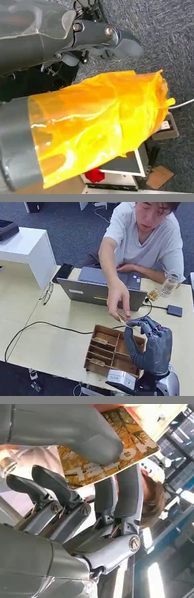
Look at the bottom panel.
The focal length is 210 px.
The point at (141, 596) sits 326 centimeters from the camera.
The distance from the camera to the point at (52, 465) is 67 centimeters.
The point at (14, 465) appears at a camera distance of 57 centimeters.
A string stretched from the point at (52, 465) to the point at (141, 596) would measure 315 centimeters.
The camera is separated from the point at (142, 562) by 391 centimeters.
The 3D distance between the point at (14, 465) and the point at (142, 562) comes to 371 centimeters.
